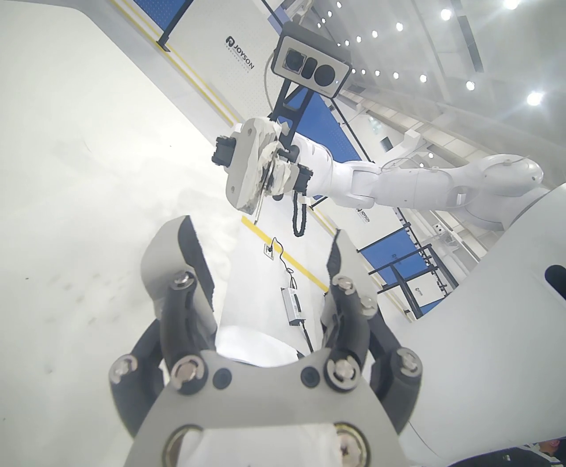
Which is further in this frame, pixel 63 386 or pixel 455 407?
pixel 455 407

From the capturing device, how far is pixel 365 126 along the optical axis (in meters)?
5.806

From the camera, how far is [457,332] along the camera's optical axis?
0.296 m

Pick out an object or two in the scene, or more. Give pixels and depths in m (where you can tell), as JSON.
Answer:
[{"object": "white rectangular tabletop", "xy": [66, 177], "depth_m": 0.251}, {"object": "thin key", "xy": [259, 204]}]

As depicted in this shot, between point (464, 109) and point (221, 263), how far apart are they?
6194 millimetres

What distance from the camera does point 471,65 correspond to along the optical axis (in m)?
3.459

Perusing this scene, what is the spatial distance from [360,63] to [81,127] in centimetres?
779.7

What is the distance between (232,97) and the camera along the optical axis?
2.539 metres

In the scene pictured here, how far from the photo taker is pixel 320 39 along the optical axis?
6.79 inches

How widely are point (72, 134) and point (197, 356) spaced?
1.276 ft

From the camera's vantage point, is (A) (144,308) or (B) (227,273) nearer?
(A) (144,308)

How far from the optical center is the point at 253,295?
1.405 meters

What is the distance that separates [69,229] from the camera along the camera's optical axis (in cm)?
22.7

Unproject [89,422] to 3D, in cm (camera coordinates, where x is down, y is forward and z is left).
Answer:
(16.5, 16.3, 16.1)

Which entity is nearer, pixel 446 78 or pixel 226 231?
pixel 226 231

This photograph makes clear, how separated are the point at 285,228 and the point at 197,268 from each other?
7.545 feet

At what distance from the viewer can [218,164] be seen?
0.585ft

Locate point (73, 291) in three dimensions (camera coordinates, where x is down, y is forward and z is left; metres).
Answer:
(0.059, 0.203, 0.205)
